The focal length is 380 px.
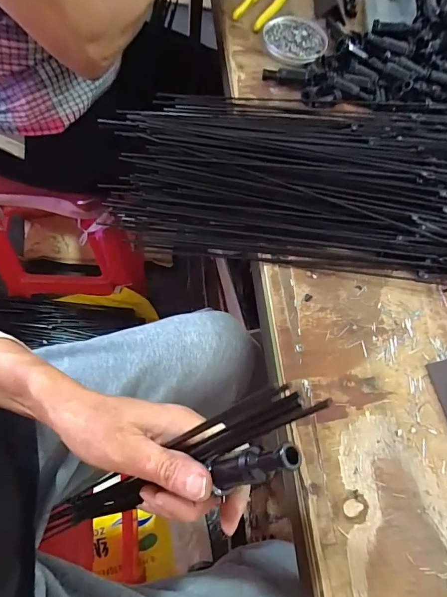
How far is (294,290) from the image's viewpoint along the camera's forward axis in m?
0.401

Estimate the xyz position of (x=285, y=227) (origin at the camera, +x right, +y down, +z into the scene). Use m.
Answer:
(0.066, -0.072, 0.414)

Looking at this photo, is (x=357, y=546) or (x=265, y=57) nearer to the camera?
(x=357, y=546)

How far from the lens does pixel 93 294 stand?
42.21 inches

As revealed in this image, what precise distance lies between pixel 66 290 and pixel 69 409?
87.0cm

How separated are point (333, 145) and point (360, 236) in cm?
11.1

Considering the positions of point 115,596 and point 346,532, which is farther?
point 115,596

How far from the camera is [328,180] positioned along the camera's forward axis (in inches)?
16.48

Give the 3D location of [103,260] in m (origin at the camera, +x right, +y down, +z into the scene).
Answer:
(-0.325, -0.094, 1.045)

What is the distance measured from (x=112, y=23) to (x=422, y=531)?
0.674m

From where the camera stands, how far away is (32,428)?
40.4 cm

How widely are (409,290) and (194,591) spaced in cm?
39.2

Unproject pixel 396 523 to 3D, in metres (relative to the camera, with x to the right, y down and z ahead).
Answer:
(0.148, 0.195, 0.310)

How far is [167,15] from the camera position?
0.757 metres

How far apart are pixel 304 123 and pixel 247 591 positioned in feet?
1.717

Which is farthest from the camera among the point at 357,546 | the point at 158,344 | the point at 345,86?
the point at 345,86

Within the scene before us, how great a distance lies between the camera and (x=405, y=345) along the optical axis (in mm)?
387

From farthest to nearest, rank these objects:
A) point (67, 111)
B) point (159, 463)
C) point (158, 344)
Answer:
point (67, 111)
point (158, 344)
point (159, 463)

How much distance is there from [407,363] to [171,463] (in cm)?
27.3

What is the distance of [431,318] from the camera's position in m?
0.405

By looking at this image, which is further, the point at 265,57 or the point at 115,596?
the point at 265,57

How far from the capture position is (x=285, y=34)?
58.6 centimetres

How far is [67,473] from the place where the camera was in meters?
0.396
